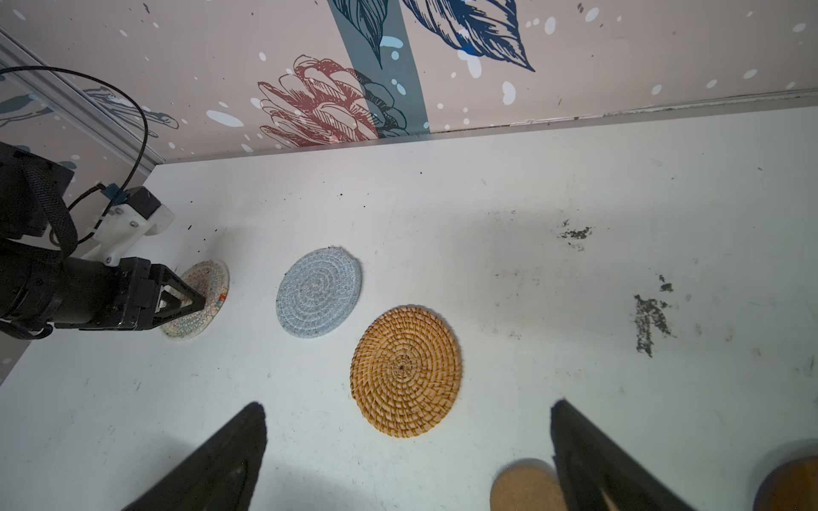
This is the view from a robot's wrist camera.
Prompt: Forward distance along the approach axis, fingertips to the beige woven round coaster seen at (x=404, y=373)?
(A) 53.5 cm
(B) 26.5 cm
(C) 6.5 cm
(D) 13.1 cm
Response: (D)

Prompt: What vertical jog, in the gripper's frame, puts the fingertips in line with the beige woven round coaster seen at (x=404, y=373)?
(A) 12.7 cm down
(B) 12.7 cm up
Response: (A)

